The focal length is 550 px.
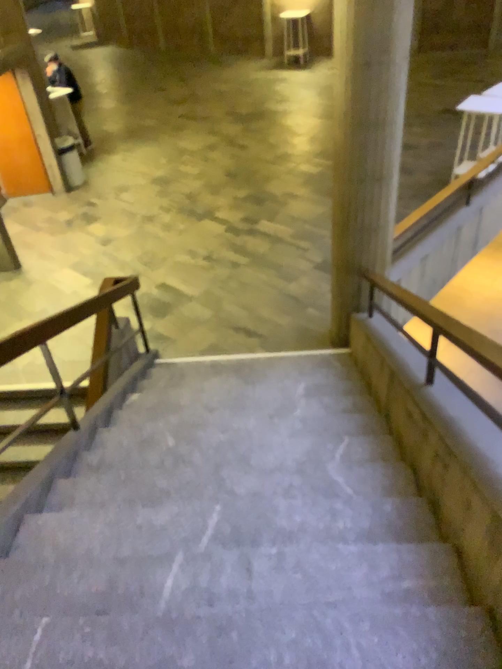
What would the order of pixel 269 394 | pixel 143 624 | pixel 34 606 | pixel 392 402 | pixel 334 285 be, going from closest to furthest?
pixel 143 624, pixel 34 606, pixel 392 402, pixel 269 394, pixel 334 285

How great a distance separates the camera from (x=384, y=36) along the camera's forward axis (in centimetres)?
369

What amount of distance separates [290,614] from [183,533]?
28.0 inches

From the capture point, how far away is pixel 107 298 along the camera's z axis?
12.5 feet

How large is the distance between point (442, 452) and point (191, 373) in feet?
9.71

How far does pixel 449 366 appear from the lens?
2.52 m

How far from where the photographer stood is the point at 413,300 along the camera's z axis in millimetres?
3031

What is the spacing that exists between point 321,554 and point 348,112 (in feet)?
10.3

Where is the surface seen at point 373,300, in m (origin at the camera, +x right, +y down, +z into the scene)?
(1.02, -0.22, 4.52)

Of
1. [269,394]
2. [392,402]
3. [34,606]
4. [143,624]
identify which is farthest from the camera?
[269,394]

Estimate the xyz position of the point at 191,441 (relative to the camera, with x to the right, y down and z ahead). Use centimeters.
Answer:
(-37, 72, 345)

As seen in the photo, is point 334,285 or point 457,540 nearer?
point 457,540

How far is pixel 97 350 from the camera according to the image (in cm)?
373

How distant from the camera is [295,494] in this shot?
274cm

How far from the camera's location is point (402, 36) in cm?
370

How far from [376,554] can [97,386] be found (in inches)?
91.7

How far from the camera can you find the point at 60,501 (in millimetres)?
2812

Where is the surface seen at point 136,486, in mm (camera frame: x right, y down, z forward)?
(-605, 844, 2930)

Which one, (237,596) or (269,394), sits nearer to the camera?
(237,596)

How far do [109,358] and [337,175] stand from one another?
8.06 feet

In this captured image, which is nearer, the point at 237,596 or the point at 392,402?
the point at 237,596

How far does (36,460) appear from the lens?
3.01 meters

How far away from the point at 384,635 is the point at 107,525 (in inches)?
53.2
